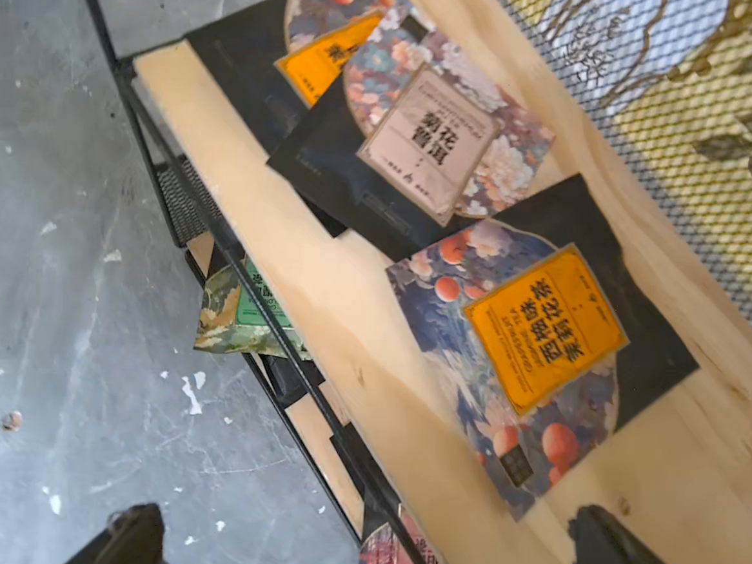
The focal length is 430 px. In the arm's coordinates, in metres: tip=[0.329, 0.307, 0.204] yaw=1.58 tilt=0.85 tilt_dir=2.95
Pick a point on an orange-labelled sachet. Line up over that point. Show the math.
Orange-labelled sachet: pixel (544, 329)
Spot straight below the gripper: (291, 481)
Offset right in the picture ≈ 0.067 m
Offset up in the picture ≈ 0.053 m
Picture right, in the arm's axes = (cos(yaw), sin(yaw)) = (cos(1.58), sin(1.58)) = (-0.009, 1.000)
Picture up, in the arm's axes = (-sin(yaw), cos(yaw)) = (-1.000, -0.009)
Move = offset right × picture right + offset up × picture up = 0.067 × (-0.009, 1.000) + 0.053 × (-1.000, -0.009) = (-0.054, 0.067) m
Goal = tip + move = (0.329, 0.307) + (-0.054, 0.067) = (0.275, 0.374) m
Distance to move = √((-0.054)² + 0.067²) = 0.086 m
Lined up already (within 0.02 m)? 0.086 ≥ 0.02, so no
